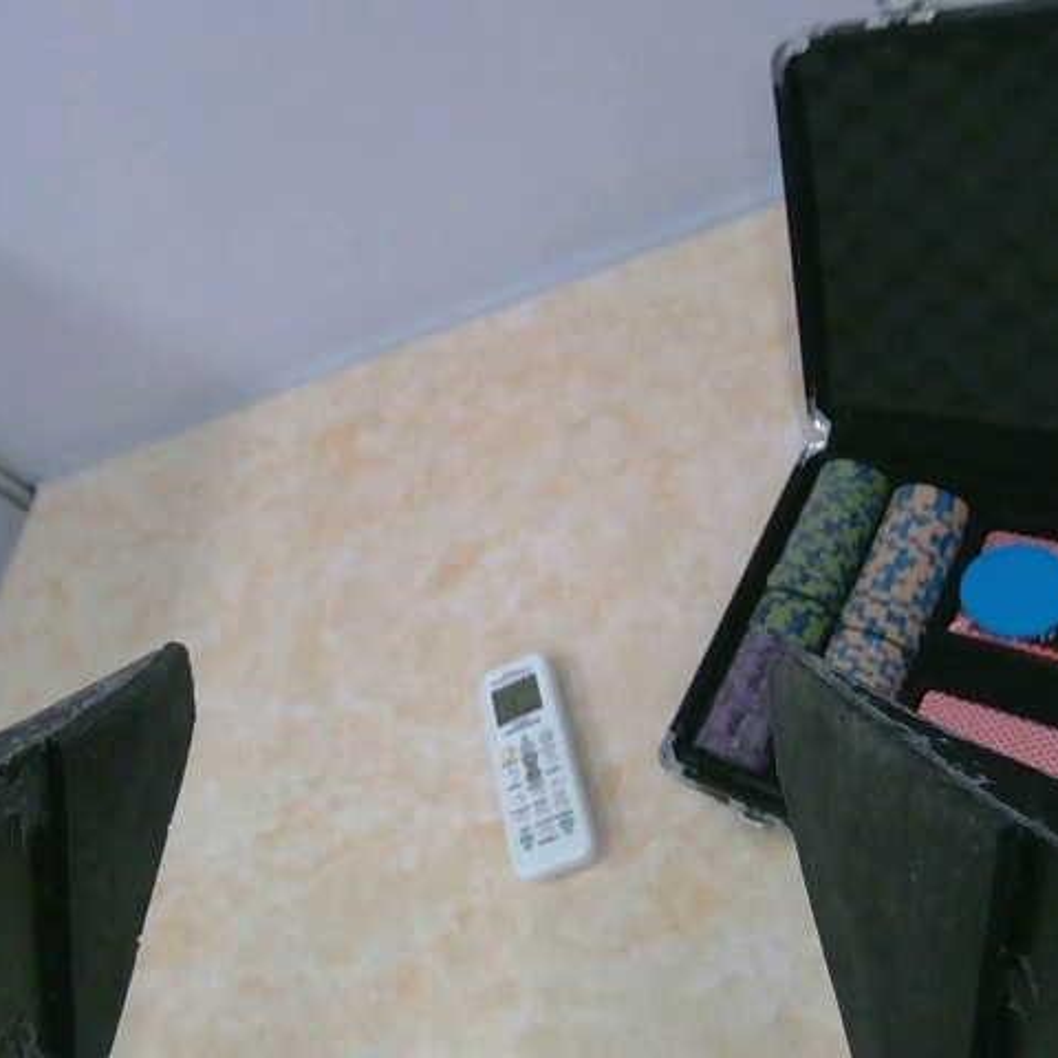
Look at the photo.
the remote length (cm):
13
